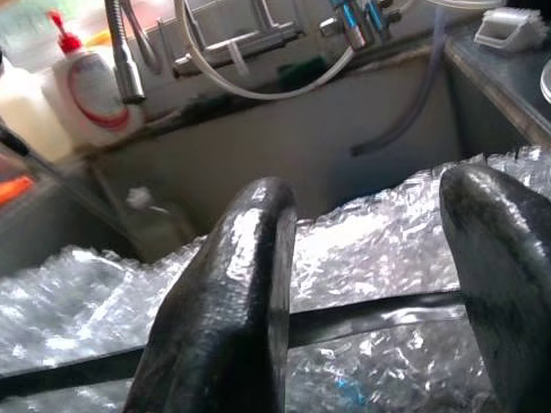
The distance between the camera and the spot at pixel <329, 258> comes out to 15 centimetres.
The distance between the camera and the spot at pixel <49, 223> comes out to 59 centimetres.
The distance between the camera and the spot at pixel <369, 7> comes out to 38 centimetres.
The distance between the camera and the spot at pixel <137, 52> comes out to 65 centimetres.
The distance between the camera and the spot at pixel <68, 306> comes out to 19 centimetres.
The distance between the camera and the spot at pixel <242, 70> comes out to 55 centimetres.
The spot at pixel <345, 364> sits 12 centimetres from the camera.
